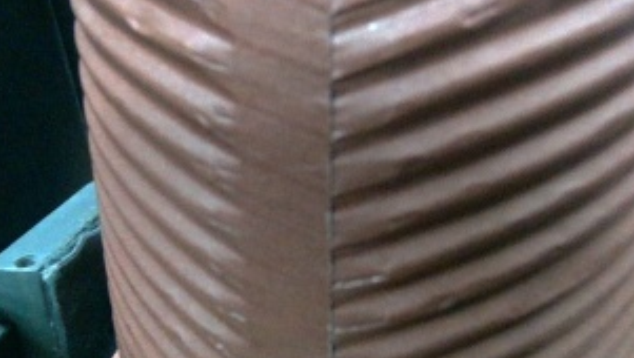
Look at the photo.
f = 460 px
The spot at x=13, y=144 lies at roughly 103.1 cm from the camera.
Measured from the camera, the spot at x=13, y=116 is 102.3 cm away.
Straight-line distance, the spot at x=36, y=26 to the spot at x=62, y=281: 120.7 cm.
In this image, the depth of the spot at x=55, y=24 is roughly 108.1 cm.
